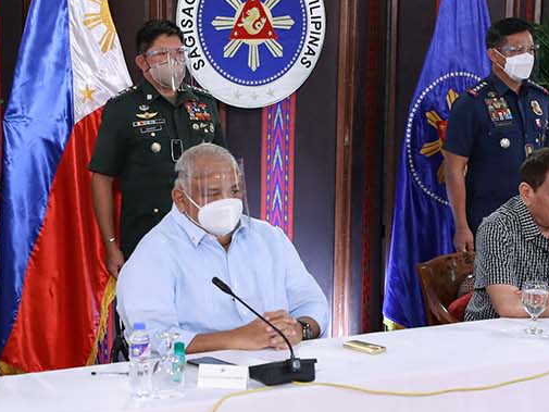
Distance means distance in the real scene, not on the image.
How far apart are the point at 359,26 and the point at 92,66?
130 cm

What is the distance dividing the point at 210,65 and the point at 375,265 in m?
1.33

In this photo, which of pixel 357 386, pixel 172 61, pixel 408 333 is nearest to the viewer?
pixel 357 386

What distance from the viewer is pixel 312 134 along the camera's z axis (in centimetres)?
556

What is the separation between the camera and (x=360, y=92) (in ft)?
18.9

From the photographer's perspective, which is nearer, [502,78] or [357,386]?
[357,386]

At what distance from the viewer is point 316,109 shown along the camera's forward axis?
555 cm

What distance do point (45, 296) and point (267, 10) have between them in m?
1.52

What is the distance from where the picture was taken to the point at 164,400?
8.33ft

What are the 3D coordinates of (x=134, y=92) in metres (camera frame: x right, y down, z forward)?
(-0.50, -0.40, 4.52)

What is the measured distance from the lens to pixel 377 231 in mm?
5967

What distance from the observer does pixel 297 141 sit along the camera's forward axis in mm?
5540

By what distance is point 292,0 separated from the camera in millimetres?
5387

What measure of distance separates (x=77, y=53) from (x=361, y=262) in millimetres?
1725

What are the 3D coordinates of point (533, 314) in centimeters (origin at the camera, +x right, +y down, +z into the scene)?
(66, 28, 316)

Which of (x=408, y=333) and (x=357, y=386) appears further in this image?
(x=408, y=333)

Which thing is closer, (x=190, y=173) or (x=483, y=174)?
(x=190, y=173)

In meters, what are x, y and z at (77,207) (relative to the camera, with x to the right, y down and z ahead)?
(-0.77, 0.01, 4.95)

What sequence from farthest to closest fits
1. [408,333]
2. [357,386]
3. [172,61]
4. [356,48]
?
[356,48], [172,61], [408,333], [357,386]

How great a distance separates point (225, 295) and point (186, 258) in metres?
0.14

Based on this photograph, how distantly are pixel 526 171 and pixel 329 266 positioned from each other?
222cm

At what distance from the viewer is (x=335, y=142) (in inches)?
220

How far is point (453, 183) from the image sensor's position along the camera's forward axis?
16.8 ft
